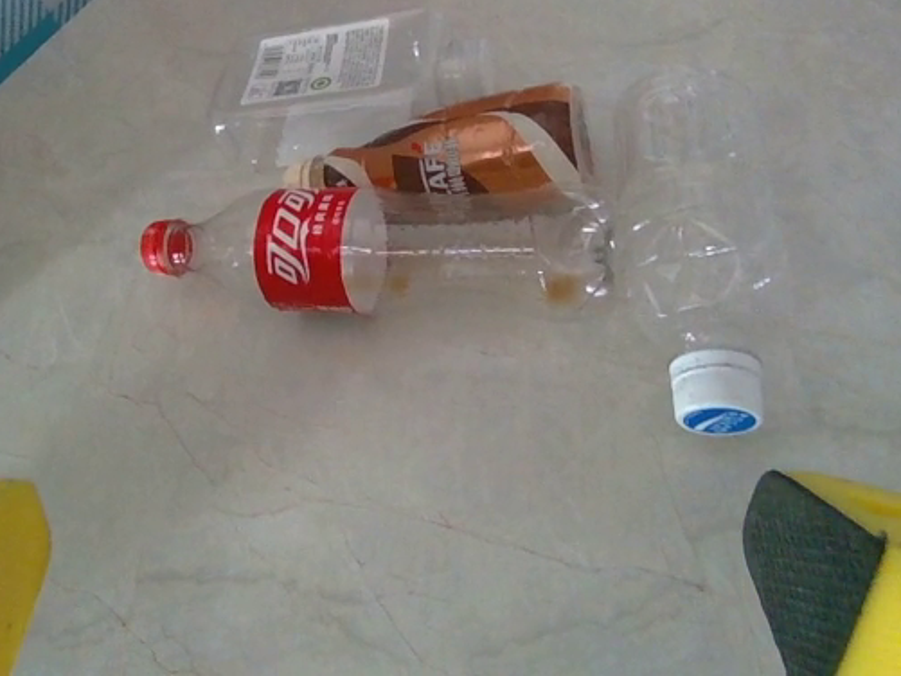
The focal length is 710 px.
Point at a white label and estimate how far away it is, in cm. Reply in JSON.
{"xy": [331, 60], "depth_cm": 41.5}
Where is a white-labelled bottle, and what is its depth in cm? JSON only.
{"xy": [700, 257], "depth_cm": 26.9}
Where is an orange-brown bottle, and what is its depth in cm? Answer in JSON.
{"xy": [511, 141], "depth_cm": 32.8}
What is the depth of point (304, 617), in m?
0.285
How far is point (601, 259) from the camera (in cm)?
30.0
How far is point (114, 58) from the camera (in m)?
0.584
